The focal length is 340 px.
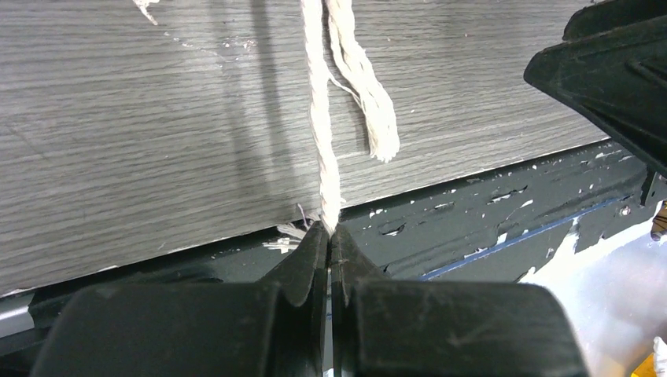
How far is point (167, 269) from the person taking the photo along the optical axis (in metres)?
0.150

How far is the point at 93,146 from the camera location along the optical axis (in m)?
0.122

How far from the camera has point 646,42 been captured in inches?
4.35

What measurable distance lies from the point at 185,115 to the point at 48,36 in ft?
0.151

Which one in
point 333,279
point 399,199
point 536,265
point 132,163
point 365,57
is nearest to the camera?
point 333,279

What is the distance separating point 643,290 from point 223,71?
58.8cm

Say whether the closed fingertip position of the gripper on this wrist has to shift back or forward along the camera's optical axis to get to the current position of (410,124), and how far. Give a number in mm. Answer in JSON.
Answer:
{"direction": "forward", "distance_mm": 35}

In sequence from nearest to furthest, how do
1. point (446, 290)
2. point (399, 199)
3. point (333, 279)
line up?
point (446, 290), point (333, 279), point (399, 199)

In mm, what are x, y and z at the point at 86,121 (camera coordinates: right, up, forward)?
(-87, 25, 119)

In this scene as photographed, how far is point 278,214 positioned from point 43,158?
0.092 m

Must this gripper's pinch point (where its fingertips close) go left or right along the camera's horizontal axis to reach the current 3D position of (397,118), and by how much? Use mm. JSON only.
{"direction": "right", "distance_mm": 36}

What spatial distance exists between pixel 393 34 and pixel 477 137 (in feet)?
0.292

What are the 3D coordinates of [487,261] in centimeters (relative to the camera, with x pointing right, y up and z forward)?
(11.7, -5.4, 25.7)

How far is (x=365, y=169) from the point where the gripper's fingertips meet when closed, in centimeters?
4.7

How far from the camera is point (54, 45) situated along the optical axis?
0.108 metres

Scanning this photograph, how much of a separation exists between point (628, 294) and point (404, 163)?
439 millimetres

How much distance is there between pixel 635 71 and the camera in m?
0.117

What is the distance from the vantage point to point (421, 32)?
0.168 meters

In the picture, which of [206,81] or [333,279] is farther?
[206,81]

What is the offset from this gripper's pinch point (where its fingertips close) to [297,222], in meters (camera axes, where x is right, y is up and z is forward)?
(-0.015, 0.002, 0.021)

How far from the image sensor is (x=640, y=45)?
112 mm

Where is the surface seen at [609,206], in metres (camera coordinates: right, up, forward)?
(0.263, -0.015, 0.320)

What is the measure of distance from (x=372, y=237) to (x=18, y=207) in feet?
0.516

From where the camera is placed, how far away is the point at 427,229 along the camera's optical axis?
0.218m

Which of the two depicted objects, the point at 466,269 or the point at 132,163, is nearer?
the point at 132,163

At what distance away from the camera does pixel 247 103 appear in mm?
142

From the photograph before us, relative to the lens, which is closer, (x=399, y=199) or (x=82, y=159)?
(x=82, y=159)
